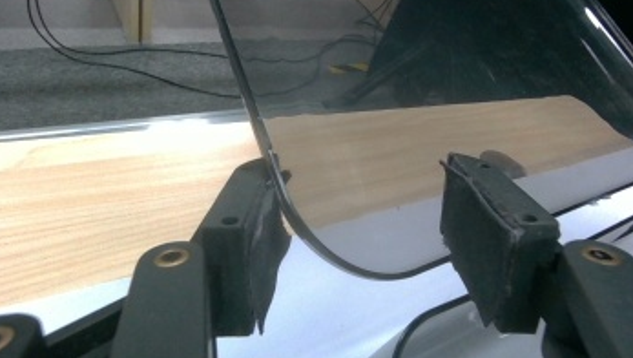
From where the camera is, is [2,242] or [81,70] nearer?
[2,242]

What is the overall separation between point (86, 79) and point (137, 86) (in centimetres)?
13.4

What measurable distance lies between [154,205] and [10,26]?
1331mm

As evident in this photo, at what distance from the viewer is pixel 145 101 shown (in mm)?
1144

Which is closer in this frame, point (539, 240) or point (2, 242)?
point (539, 240)

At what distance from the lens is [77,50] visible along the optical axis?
1176mm

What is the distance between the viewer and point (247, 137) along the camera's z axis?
264 millimetres

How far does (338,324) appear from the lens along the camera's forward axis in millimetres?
180

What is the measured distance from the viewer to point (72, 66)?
113.2 centimetres

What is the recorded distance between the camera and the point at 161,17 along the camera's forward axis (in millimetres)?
1408

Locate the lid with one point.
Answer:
[447,63]

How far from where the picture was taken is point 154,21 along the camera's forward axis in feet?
4.53

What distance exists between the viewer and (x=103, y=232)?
18.8 centimetres

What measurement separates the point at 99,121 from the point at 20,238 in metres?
0.99

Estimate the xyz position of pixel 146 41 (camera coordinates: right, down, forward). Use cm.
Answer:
(-56.4, -45.9, 130.5)

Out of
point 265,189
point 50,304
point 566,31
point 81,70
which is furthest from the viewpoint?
point 81,70

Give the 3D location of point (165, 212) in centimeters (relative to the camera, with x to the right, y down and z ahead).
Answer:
(-7.7, 1.7, 20.3)

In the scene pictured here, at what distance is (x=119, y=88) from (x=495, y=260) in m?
1.26
